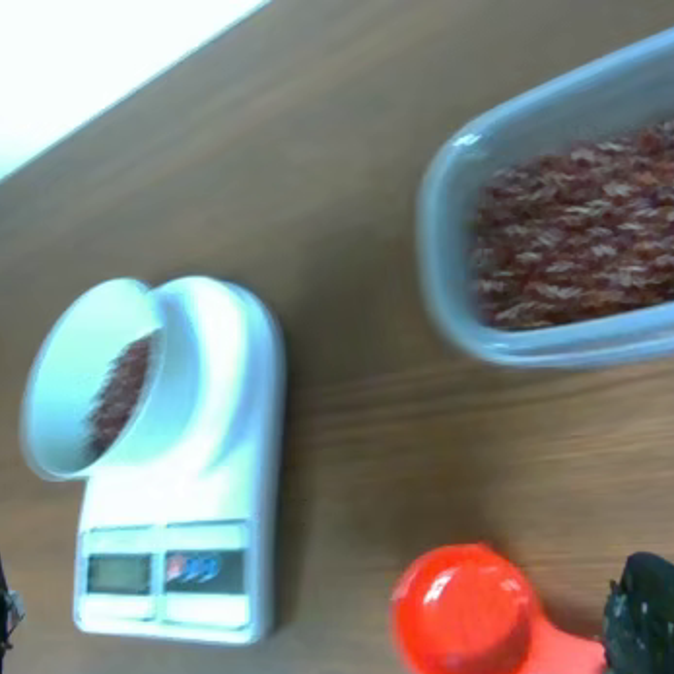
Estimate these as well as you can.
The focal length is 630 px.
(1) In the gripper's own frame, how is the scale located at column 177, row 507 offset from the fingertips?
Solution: Left: 3.3 in; down: 6.7 in; forward: 9.0 in
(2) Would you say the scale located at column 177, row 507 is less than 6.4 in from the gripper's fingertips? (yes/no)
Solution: No
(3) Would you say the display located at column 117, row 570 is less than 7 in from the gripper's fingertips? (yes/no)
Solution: No
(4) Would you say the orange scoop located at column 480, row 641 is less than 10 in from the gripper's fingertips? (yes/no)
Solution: Yes
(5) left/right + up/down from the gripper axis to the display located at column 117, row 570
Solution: Left: 5.0 in; down: 8.5 in
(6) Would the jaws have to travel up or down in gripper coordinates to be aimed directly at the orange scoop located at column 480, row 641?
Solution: Down
